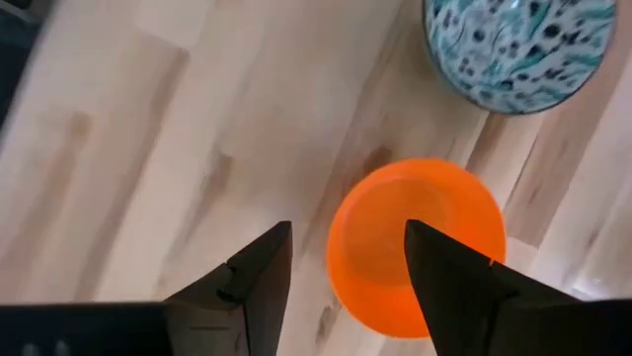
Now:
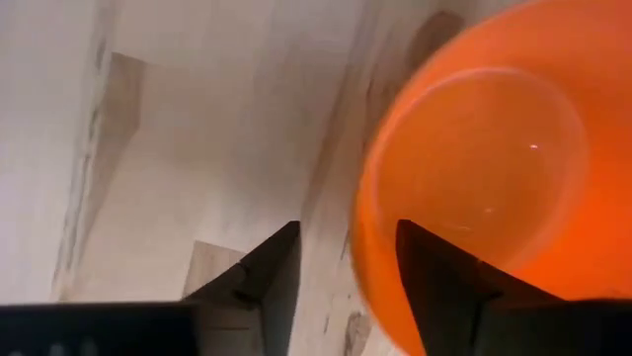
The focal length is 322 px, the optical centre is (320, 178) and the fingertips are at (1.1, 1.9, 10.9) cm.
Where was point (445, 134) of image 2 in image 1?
[381, 206]
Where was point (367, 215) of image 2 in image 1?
[337, 248]
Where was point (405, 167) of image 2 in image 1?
[359, 222]
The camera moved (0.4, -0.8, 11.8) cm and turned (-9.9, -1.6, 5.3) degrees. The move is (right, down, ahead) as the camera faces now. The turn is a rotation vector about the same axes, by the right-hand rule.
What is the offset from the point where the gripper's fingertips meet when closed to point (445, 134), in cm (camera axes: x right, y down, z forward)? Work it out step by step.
In image 1: (381, 206)
Lens distortion: small
Corrected for the turn = (381, 206) rotated by (9.9, 1.6, -5.3) degrees = (390, 144)
Disparity in x = 390 − 445 = -55 px
Pixels from centre = 390 − 320 = 70 px
Depth = (focal length × move right − pixels from centre × move ahead) / disparity = (322 × 0.4 − 70 × 11.8) / (-55) = (128.8 − 826) / (-55) = -697.2 / (-55) = 12.7 cm
Right of the camera = (x − centre x) × depth / focal length = (445 − 320) × 12.7 / 322 = 4.9 cm
Down from the camera = (y − centre y) × depth / focal length = (134 − 178) × 12.7 / 322 = -1.7 cm
Offset = (right, down, depth) − fingertips = (4.9, -1.7, 12.7) − (1.1, 1.9, 10.9) = (3.8, -3.6, 1.8) cm
Between the fingers? no
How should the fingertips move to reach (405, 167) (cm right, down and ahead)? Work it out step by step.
In image 1: (359, 222)
Lens distortion: small
Corrected for the turn = (359, 222) rotated by (9.9, 1.6, -5.3) degrees = (369, 162)
Disparity in x = 369 − 405 = -36 px
Pixels from centre = 369 − 320 = 49 px
Depth = (focal length × move right − pixels from centre × move ahead) / disparity = (322 × 0.4 − 49 × 11.8) / (-36) = (128.8 − 578.2) / (-36) = -449.4 / (-36) = 12.5 cm
Right of the camera = (x − centre x) × depth / focal length = (405 − 320) × 12.5 / 322 = 3.3 cm
Down from the camera = (y − centre y) × depth / focal length = (167 − 178) × 12.5 / 322 = -0.4 cm
Offset = (right, down, depth) − fingertips = (3.3, -0.4, 12.5) − (1.1, 1.9, 10.9) = (2.2, -2.3, 1.6) cm
Between the fingers? no
